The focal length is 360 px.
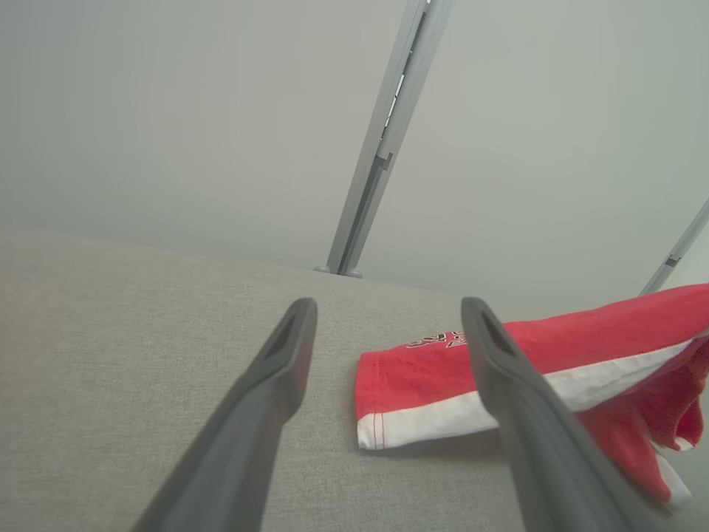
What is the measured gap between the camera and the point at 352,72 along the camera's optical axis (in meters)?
0.613

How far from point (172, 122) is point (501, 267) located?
0.736 metres

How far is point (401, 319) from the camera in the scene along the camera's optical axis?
1.336 feet

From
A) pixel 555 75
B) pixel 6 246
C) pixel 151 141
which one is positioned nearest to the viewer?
pixel 6 246

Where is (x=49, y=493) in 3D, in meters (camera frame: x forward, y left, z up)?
(0.167, 0.139, -0.104)

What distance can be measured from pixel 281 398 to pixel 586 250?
3.425ft

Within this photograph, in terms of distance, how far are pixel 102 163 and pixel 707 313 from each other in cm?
73.3

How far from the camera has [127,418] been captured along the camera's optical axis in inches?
8.26

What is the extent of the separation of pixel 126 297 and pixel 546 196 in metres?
0.826

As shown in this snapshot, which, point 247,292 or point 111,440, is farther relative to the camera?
point 247,292

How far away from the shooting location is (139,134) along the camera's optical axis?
576 mm

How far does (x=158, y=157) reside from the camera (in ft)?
1.956

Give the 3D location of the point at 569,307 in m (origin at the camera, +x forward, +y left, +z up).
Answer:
(0.981, -0.625, -0.121)

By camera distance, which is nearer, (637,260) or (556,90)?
(556,90)

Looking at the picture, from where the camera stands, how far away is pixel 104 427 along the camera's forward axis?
0.201m

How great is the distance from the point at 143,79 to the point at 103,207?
207 mm

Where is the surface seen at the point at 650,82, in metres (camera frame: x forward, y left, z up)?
(0.724, -0.651, 0.410)

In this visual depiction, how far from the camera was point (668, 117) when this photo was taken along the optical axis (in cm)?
76.9

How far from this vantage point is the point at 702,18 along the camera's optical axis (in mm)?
678

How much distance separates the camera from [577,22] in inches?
25.47

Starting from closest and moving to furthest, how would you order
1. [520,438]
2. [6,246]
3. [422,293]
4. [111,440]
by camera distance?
1. [520,438]
2. [111,440]
3. [6,246]
4. [422,293]

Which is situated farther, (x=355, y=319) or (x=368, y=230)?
(x=368, y=230)

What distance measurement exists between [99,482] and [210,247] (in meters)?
0.539
